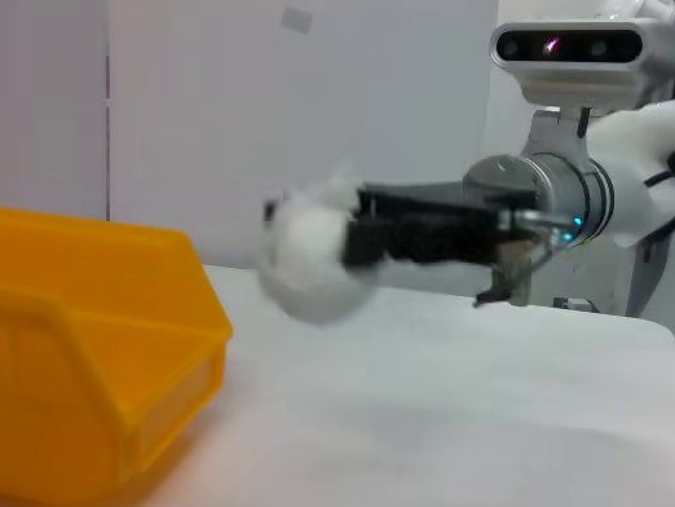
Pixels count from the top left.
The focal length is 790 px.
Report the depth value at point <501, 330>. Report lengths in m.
The depth is 0.724 m.
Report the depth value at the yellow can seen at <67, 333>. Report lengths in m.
The depth is 0.374 m.
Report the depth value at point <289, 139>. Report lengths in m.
The depth is 0.853 m.
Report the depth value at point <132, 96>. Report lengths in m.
The depth is 0.860 m.
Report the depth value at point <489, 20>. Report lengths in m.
The depth is 0.801 m.
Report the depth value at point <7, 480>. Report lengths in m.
The depth is 0.413 m.
